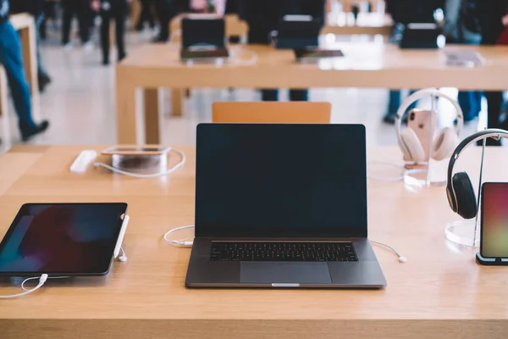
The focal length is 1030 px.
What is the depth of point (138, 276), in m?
1.950
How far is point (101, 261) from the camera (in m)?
1.950
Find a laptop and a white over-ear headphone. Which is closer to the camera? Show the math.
Laptop: at (282, 208), depth ~ 208.0 cm
White over-ear headphone: at (438, 141), depth ~ 248.1 cm
Compare the depths: 208.0 < 248.1
Answer: laptop
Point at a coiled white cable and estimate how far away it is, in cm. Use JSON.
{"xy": [147, 175], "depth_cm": 246.9}
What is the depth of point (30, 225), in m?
2.065
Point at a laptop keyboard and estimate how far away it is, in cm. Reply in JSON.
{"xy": [283, 252], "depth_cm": 201.2}
